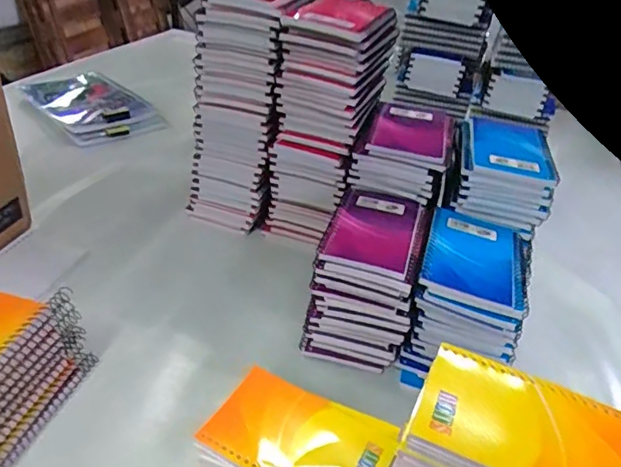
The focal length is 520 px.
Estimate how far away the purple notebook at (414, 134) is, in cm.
59.1
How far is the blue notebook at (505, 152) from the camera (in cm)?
57.2
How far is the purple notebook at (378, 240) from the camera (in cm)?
52.5
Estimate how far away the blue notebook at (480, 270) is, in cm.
50.6
